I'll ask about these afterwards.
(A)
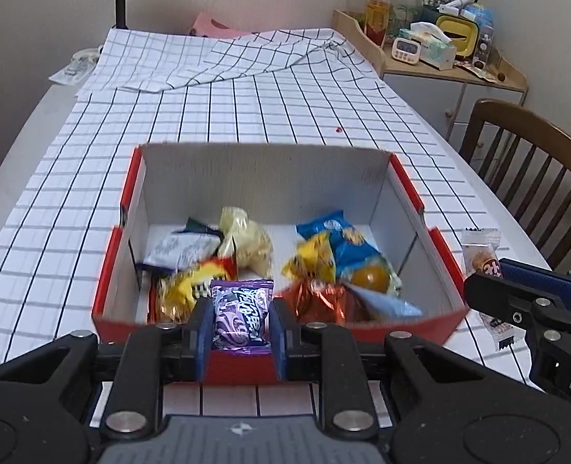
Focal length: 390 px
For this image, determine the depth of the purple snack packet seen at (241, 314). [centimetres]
About 15 cm.
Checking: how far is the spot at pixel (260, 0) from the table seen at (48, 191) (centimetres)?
About 86 cm.
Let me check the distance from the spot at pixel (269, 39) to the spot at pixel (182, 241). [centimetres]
About 76 cm.
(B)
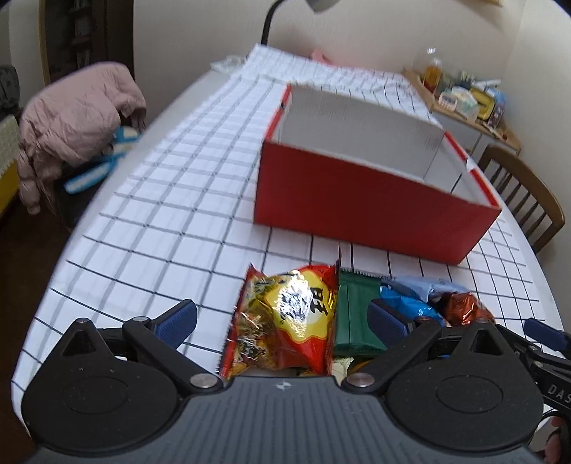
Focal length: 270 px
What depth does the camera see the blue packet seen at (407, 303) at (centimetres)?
About 20 cm.
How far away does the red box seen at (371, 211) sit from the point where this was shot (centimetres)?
About 26 cm.
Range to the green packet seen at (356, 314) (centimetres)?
About 21 cm.
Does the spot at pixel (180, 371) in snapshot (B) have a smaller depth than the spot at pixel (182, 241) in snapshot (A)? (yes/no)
Yes.
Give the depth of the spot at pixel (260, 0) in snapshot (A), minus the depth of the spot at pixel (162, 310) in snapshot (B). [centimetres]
77 cm.
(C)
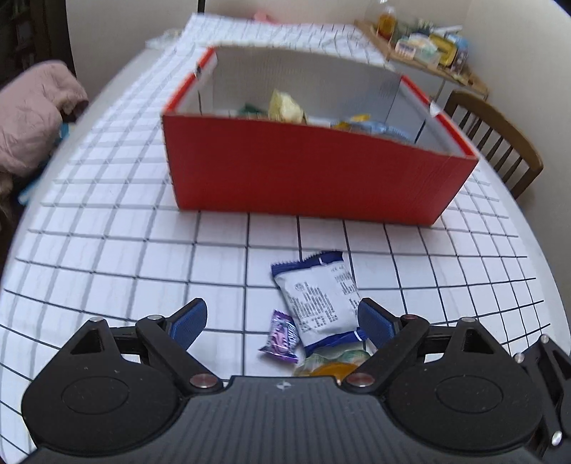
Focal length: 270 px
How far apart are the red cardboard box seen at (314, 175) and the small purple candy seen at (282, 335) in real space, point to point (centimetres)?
About 13 cm.
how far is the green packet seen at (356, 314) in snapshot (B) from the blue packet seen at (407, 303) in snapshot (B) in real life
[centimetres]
About 4 cm.
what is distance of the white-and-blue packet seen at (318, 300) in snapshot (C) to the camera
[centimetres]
About 20 cm.
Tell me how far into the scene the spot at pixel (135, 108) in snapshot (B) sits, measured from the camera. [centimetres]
About 87 cm.
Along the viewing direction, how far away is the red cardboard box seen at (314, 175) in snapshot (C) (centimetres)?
About 21 cm.
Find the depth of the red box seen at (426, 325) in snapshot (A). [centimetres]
About 26 cm.
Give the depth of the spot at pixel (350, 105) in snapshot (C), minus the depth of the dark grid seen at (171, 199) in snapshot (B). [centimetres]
5 cm.
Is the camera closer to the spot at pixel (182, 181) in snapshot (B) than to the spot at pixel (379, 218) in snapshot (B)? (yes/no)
No.
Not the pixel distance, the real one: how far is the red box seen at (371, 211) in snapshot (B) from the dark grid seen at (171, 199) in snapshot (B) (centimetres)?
About 23 cm.
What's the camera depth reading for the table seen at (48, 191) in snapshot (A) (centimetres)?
About 45 cm.
